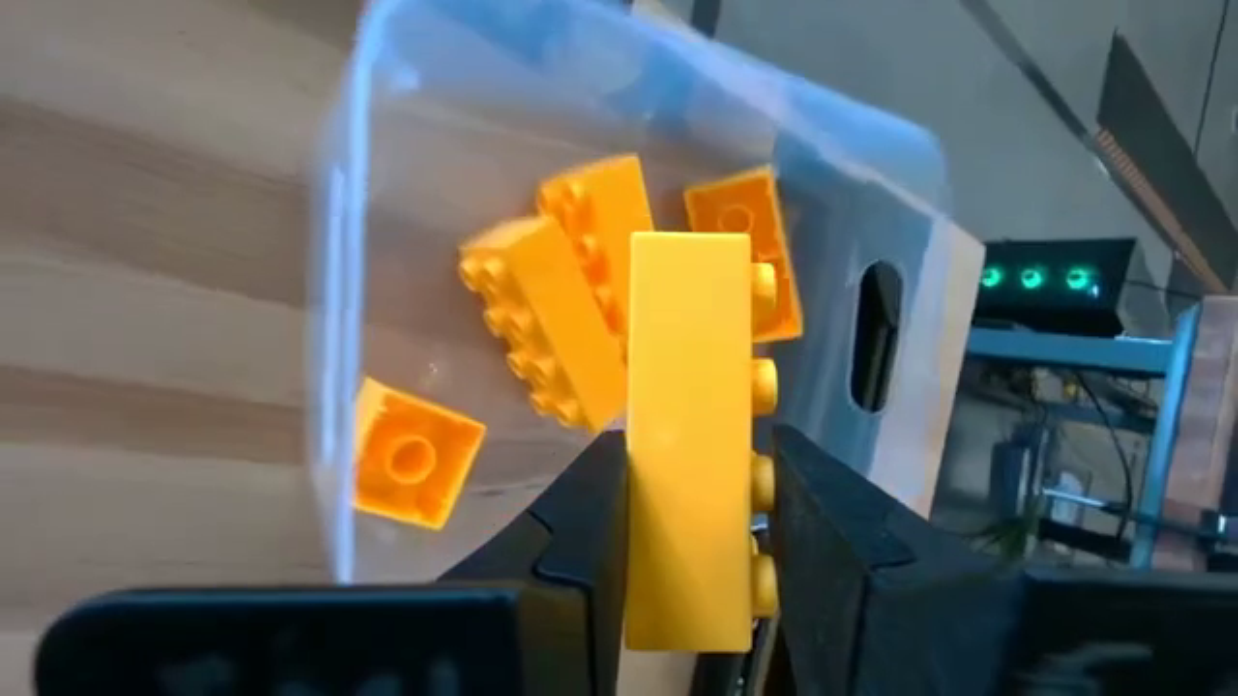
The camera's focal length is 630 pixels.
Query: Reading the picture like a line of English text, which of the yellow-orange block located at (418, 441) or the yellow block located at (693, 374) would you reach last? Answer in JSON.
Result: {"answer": "the yellow block"}
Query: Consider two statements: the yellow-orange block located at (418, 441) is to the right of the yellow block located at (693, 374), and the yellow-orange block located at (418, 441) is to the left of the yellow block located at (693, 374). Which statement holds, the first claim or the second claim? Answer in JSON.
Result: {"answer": "the second claim"}
